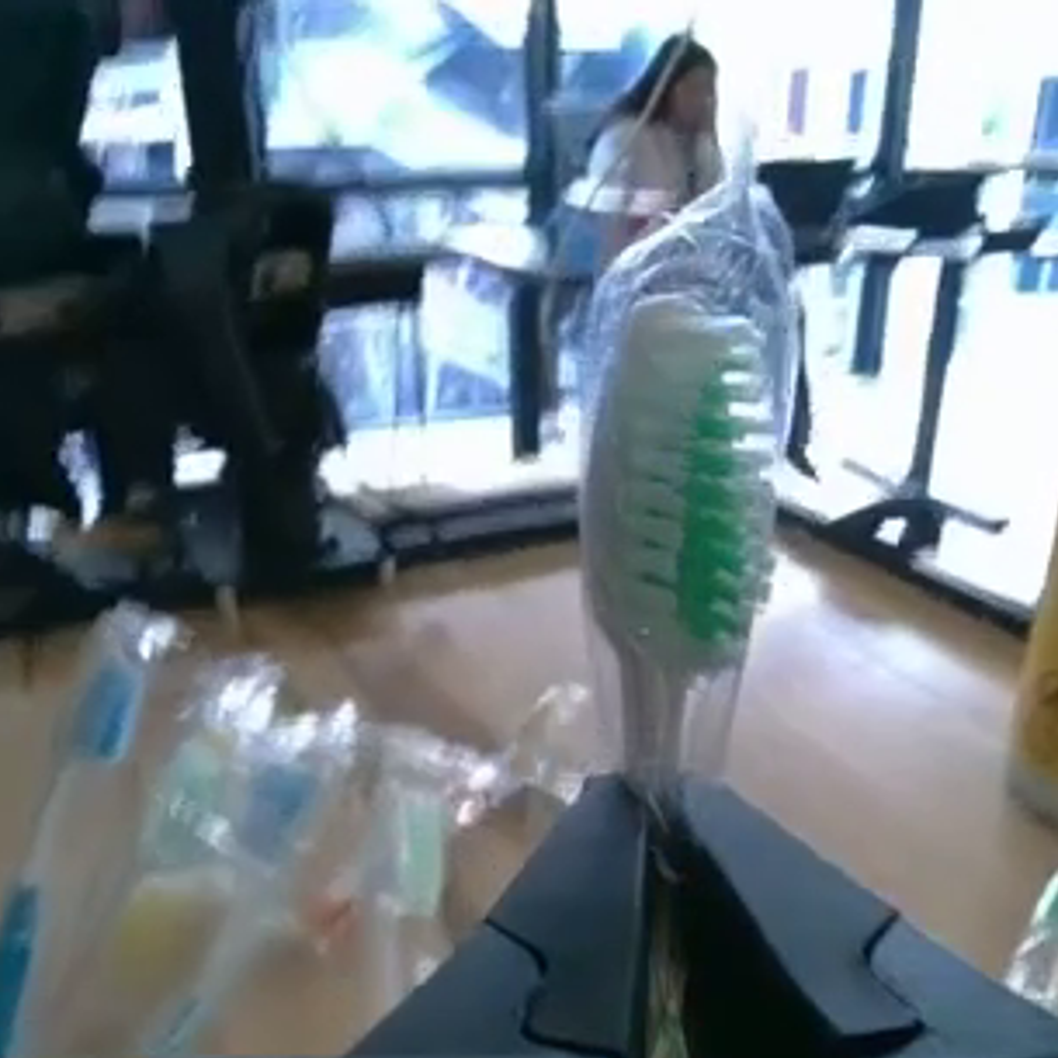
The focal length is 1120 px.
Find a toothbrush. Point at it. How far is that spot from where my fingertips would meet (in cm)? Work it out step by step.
Where the fingertips would meet: pixel (668, 812), depth ≈ 10.9 cm
Toothbrush: pixel (681, 497), depth ≈ 9.6 cm
Forward = object depth - fingertip depth = 9.6 - 10.9 = -1.3 cm
Right of the fingertips ≈ 0.0 cm
Down from the fingertips ≈ -2.9 cm
Total distance = √(forward² + right² + down²) = √((-1.3)² + 0.0² + (-2.9)²) = 3.2 cm
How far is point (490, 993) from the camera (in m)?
0.064
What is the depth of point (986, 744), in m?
0.571
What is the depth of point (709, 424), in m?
0.095
